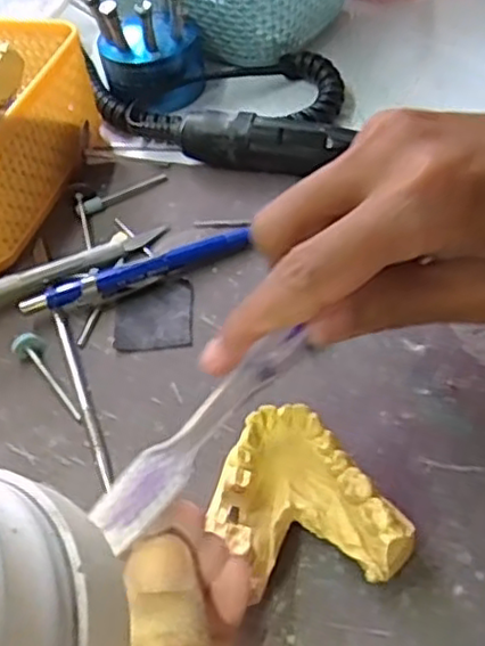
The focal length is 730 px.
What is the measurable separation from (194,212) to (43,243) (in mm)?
74

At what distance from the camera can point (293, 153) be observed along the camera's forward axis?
0.35 m

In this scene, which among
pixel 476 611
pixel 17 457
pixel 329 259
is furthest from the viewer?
pixel 17 457

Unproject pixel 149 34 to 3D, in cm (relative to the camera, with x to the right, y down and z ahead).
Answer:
(-5.1, -15.7, 38.0)

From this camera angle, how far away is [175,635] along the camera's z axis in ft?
0.60

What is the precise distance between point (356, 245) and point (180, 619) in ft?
0.35

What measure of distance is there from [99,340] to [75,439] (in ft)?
0.15

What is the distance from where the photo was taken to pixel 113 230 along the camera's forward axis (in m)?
0.35

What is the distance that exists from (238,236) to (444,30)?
223mm

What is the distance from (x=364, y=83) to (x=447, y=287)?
22.8 cm

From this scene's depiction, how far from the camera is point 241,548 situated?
227 mm

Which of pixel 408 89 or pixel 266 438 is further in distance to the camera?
pixel 408 89

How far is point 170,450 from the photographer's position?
0.19m

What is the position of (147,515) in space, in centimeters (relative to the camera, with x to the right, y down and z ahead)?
(-2.3, 4.5, 18.3)

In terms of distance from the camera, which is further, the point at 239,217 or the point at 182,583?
the point at 239,217

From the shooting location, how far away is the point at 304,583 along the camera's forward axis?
24.6 cm

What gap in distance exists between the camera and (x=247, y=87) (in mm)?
416

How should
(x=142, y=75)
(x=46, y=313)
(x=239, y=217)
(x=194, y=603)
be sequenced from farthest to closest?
(x=142, y=75), (x=239, y=217), (x=46, y=313), (x=194, y=603)

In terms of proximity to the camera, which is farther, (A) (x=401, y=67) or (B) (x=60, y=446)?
(A) (x=401, y=67)

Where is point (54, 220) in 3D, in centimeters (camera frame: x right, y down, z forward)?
(-9.3, -5.2, 35.7)

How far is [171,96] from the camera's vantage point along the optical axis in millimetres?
414

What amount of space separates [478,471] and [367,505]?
0.05 metres

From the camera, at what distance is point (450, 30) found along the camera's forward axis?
0.44 meters
